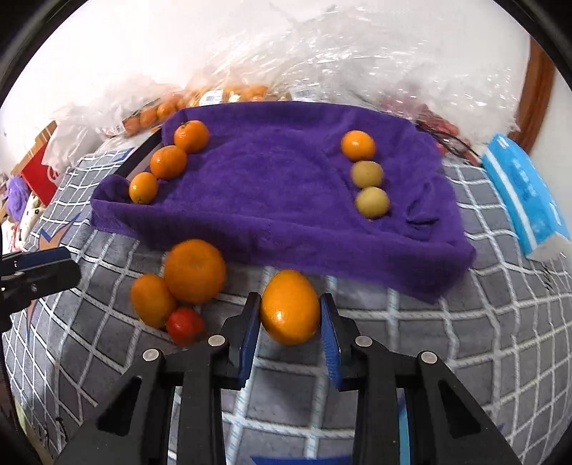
Give me the depth of the loose orange @ 290,307.
about 100 mm
Give me the depth of the point at 292,53.
about 244 mm
Give me the depth of the purple towel @ 271,200.
about 181 mm
